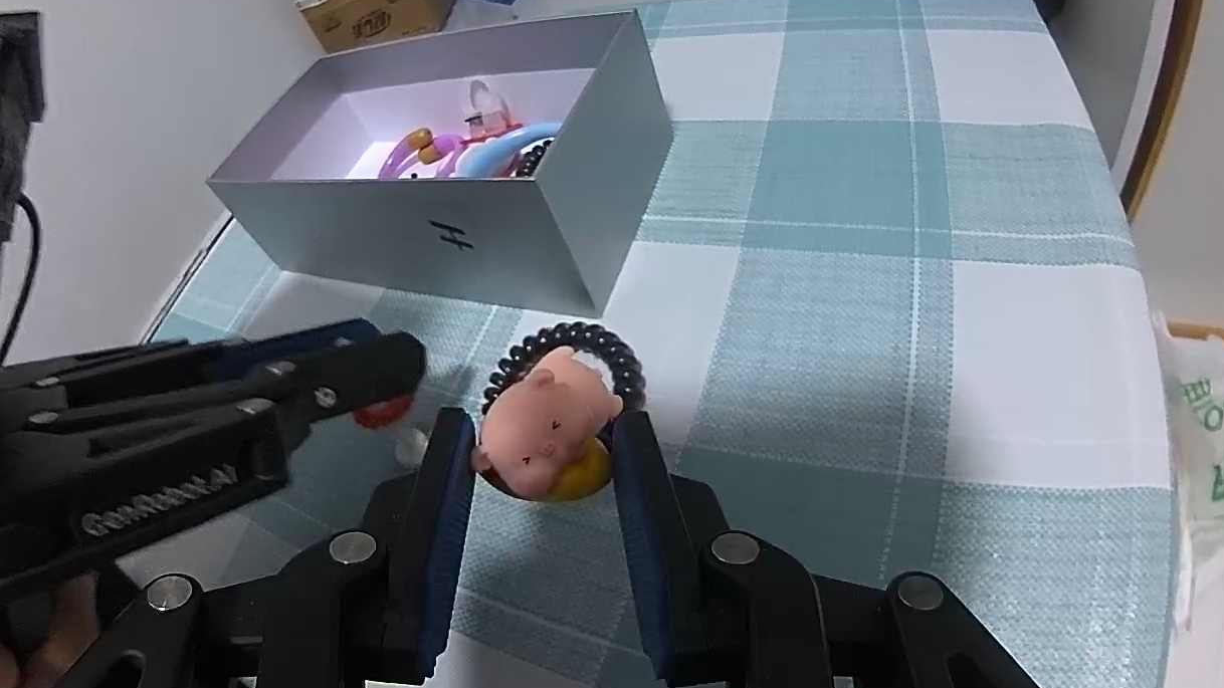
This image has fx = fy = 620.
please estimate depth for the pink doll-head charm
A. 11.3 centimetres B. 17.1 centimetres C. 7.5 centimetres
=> A
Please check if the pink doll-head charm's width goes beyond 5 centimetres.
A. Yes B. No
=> B
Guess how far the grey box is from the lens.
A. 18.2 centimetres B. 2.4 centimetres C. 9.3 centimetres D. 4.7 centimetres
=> A
